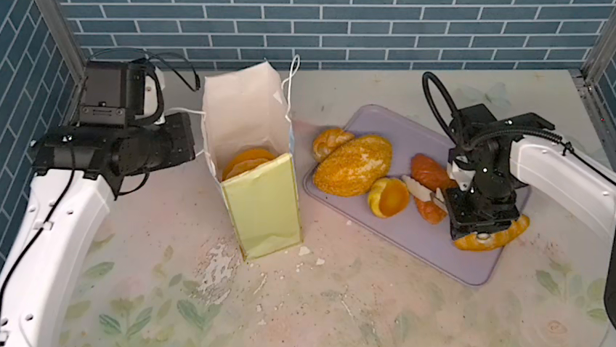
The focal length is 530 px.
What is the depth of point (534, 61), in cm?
127.4
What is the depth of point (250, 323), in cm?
87.6
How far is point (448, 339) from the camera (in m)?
0.863
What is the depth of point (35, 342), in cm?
41.5
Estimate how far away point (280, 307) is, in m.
0.894
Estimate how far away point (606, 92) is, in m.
1.238
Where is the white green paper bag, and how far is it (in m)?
(247, 108), 0.932 m
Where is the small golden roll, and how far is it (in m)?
(325, 143), 1.043 m
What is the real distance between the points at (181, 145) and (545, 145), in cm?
45.1
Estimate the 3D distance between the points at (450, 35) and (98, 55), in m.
0.818
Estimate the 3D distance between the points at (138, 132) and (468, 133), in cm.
45.9
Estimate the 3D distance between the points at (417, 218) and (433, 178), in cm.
8.0
